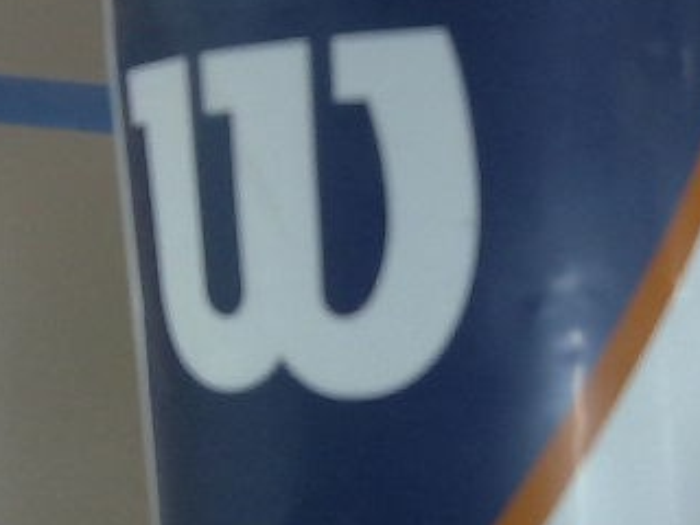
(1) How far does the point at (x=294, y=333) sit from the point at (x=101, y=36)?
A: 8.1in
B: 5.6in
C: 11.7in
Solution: B
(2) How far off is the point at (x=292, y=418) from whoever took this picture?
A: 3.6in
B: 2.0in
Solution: A
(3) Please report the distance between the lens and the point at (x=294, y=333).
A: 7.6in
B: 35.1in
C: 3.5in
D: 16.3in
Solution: C
